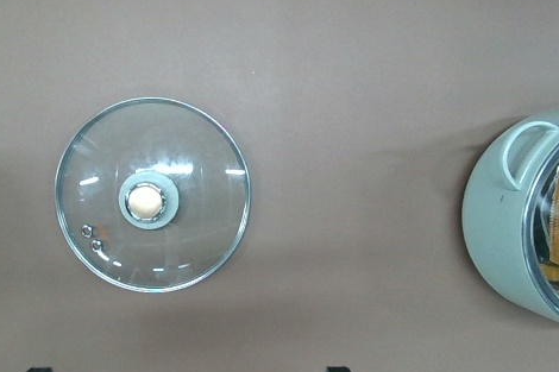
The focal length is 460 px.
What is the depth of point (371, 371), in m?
0.59
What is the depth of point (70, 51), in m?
0.55
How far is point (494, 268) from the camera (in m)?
0.52
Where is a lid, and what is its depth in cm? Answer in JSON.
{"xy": [154, 186], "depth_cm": 52.0}
